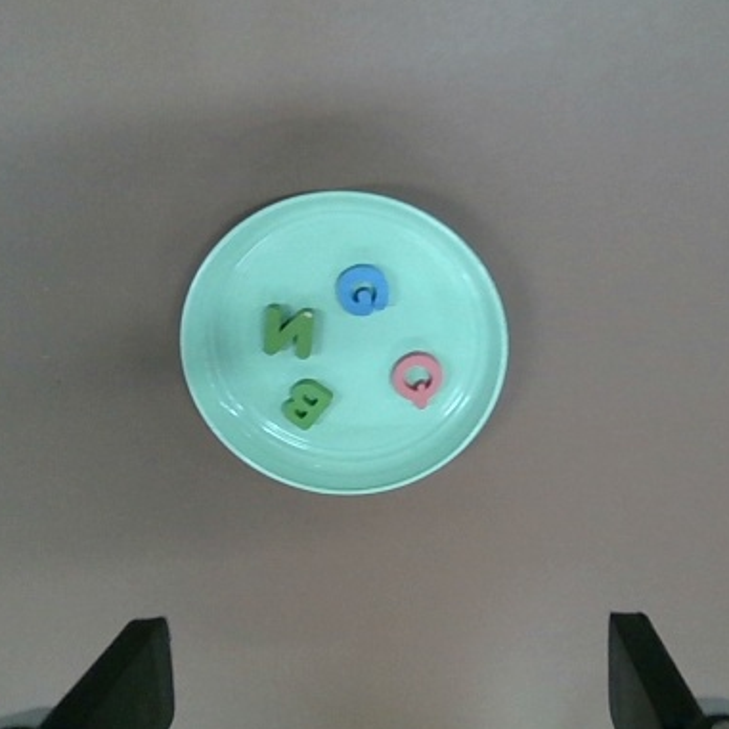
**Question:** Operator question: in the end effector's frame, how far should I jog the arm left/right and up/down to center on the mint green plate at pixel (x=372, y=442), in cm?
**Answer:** left 3.1cm; down 3.6cm

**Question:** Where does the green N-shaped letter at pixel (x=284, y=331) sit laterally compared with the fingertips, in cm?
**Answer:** left 8.3cm

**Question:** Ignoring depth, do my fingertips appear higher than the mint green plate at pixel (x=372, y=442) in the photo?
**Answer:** no

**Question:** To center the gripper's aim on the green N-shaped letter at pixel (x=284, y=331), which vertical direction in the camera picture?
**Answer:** up

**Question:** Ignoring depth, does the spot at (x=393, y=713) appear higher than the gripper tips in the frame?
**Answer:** no

